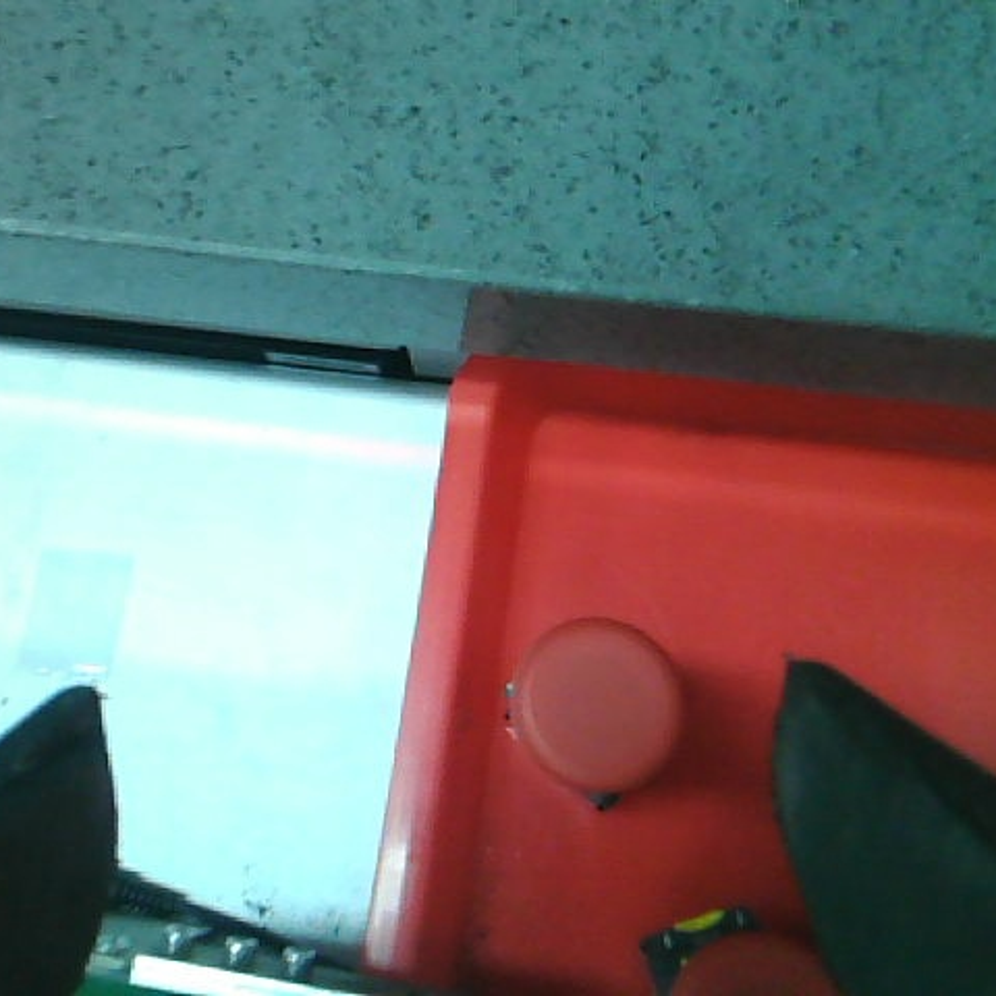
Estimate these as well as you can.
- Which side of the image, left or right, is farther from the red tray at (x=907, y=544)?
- left
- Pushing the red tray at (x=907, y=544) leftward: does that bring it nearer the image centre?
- yes
